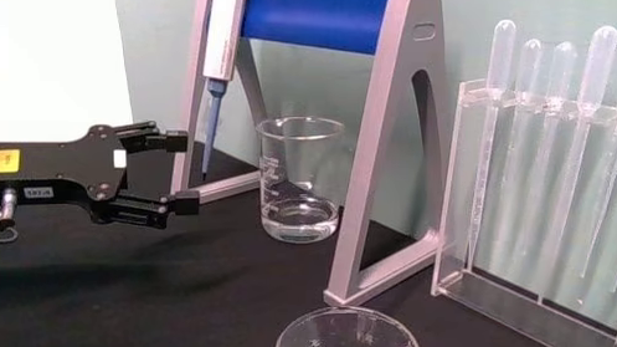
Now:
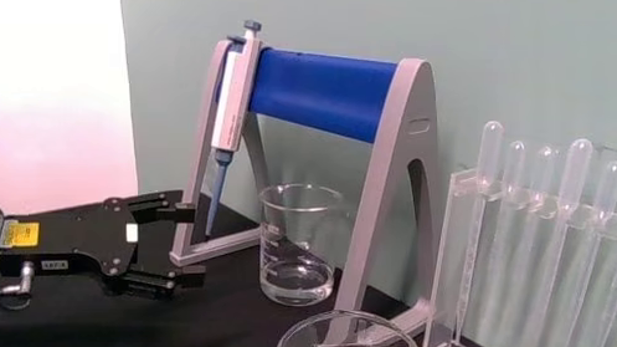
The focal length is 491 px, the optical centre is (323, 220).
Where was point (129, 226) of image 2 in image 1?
[117, 153]
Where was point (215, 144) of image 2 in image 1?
[207, 74]
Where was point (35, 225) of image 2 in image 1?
[15, 152]
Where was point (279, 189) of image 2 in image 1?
[278, 123]
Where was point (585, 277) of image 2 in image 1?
[606, 190]
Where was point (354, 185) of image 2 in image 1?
[355, 114]
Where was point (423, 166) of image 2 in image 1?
[429, 78]
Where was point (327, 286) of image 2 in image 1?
[331, 223]
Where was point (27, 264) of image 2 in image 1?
[9, 191]
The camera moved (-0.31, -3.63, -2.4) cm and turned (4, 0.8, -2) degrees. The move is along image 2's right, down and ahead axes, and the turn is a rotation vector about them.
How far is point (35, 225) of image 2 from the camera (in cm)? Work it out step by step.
Same point in image 1: (15, 152)
Lens distortion: small
With the camera's turn undone = (15, 152) rotated by (-4, -0.8, 2) degrees = (10, 175)
Disparity in y = 175 - 225 = -50 px
Pixels from centre = 175 - 220 = -45 px
Depth = (focal length * move down - pixels from centre * move ahead) / disparity = (491 * (-3.63) - (-45) * (-2.4)) / (-50) = (-1782.33 - 108) / (-50) = -1890.33 / (-50) = 37.8 cm
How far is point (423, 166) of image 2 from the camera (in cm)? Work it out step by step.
Same point in image 1: (429, 78)
Lens distortion: small
With the camera's turn undone = (429, 78) rotated by (-4, -0.8, 2) degrees = (424, 118)
Disparity in y = 118 - 166 = -48 px
Pixels from centre = 118 - 220 = -102 px
Depth = (focal length * move down - pixels from centre * move ahead) / disparity = (491 * (-3.63) - (-102) * (-2.4)) / (-48) = (-1782.33 - 244.8) / (-48) = -2027.13 / (-48) = 42.2 cm
